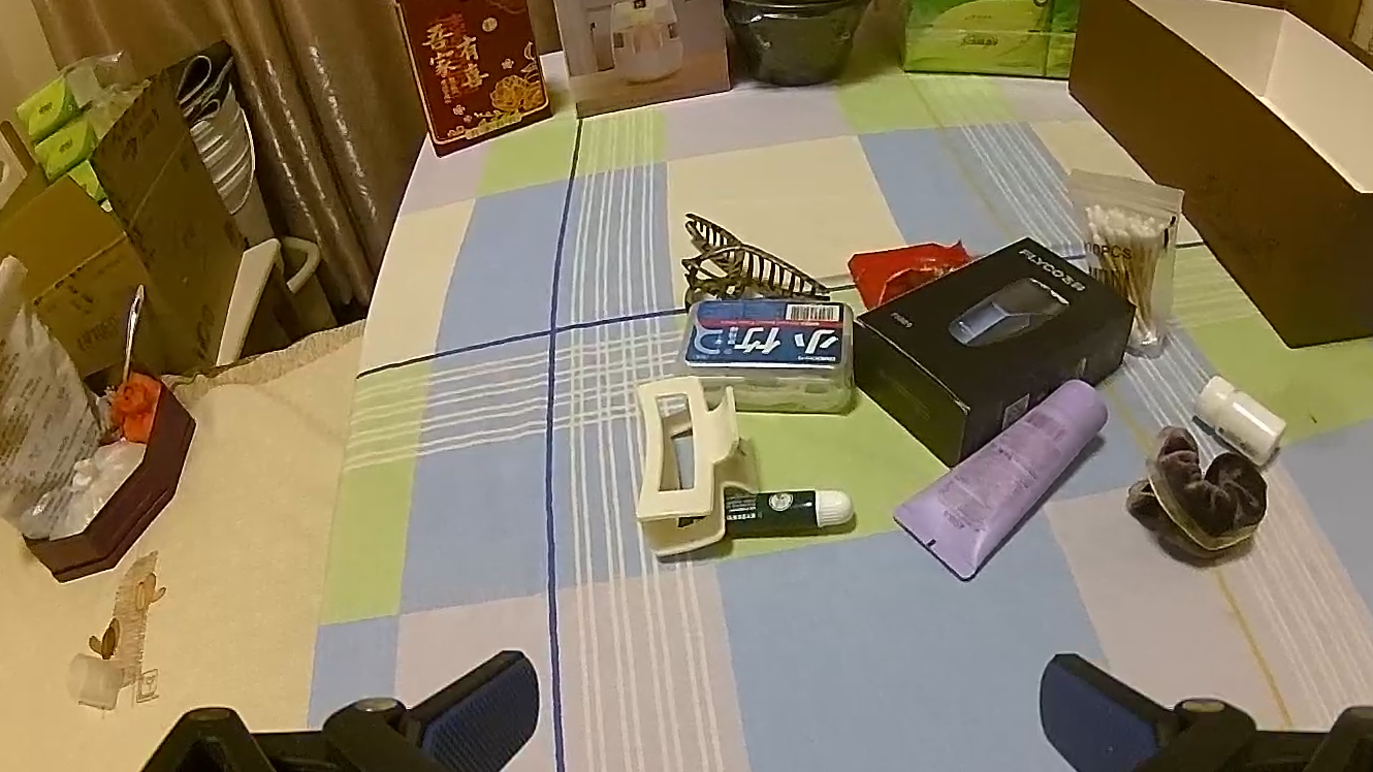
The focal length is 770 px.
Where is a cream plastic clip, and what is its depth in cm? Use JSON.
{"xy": [681, 517], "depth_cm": 30.9}
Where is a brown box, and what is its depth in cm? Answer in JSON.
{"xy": [1335, 200], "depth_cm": 32.7}
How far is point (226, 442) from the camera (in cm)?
76.8
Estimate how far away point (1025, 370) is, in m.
0.334
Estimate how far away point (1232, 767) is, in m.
0.077
